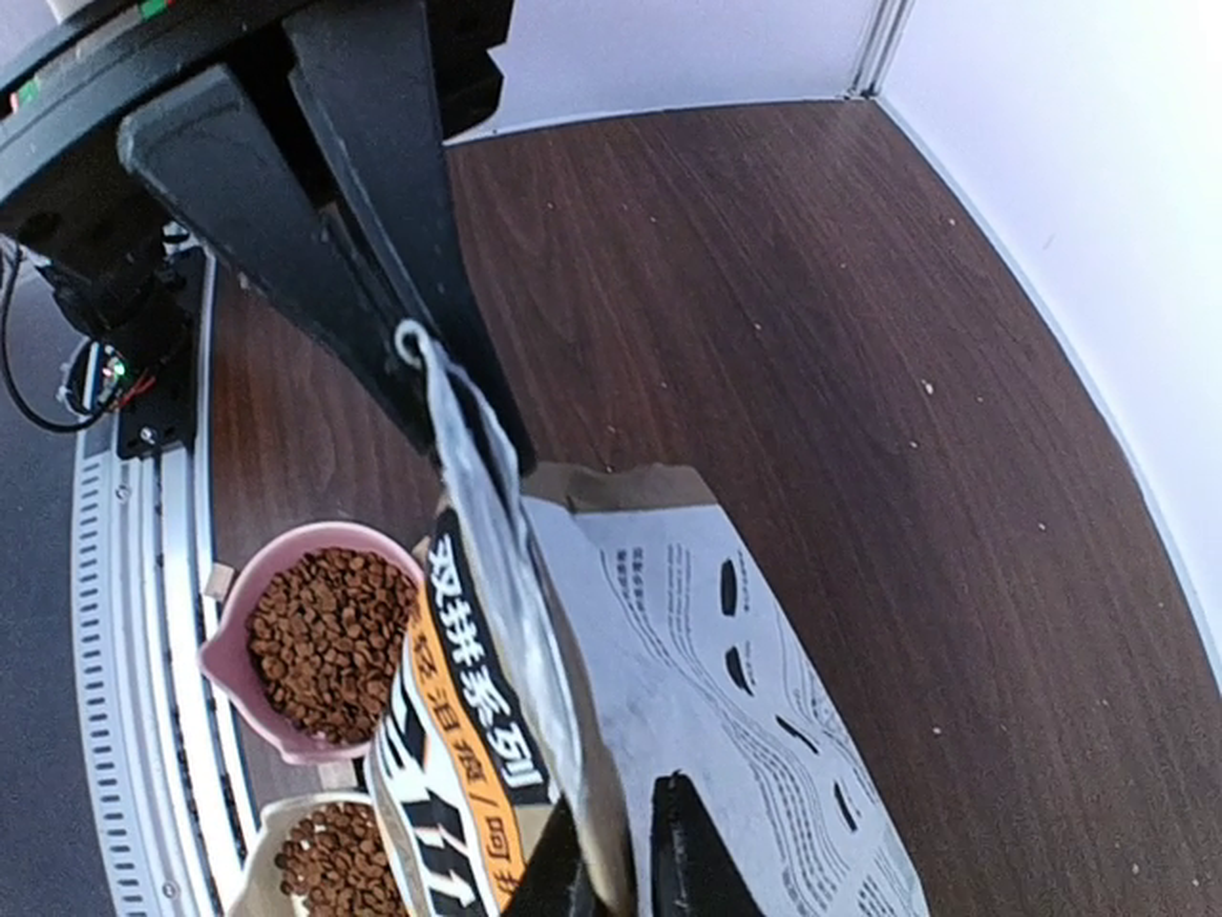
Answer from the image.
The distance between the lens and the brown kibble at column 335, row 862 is 26.8 centimeters.
